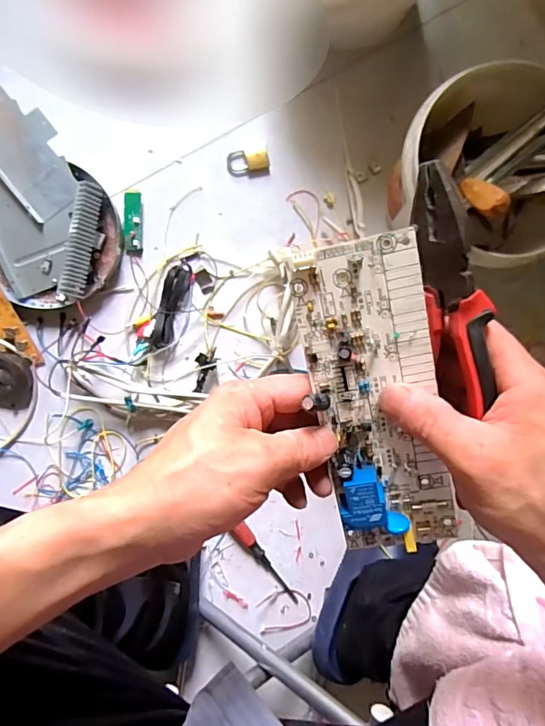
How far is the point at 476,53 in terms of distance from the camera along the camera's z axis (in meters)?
0.72

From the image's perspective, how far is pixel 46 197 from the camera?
25.31 inches

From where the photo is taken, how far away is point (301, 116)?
677mm

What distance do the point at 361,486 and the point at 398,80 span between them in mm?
655

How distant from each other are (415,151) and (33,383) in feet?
1.90

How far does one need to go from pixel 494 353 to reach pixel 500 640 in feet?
0.95

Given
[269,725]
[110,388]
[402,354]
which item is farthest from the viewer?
[110,388]

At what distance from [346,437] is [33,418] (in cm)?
55.0

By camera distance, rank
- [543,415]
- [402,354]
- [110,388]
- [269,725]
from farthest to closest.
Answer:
[110,388], [269,725], [402,354], [543,415]

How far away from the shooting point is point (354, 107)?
2.241ft

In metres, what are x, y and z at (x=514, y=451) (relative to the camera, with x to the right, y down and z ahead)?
(0.119, 0.044, 0.233)

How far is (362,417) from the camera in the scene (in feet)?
0.92

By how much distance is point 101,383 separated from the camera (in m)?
0.66

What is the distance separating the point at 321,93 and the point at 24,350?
1.823 feet

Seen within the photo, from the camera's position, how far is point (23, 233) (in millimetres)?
646

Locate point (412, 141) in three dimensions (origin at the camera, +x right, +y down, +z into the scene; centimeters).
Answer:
(16.3, -25.8, 55.2)

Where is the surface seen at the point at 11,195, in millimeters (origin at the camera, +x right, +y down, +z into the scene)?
(-350, -225, 637)

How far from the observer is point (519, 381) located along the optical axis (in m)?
0.24

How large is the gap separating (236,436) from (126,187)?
543 mm

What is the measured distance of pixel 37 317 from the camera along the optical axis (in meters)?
0.66

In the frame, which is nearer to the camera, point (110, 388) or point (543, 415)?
point (543, 415)

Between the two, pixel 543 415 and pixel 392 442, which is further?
pixel 392 442

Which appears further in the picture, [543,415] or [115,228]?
[115,228]
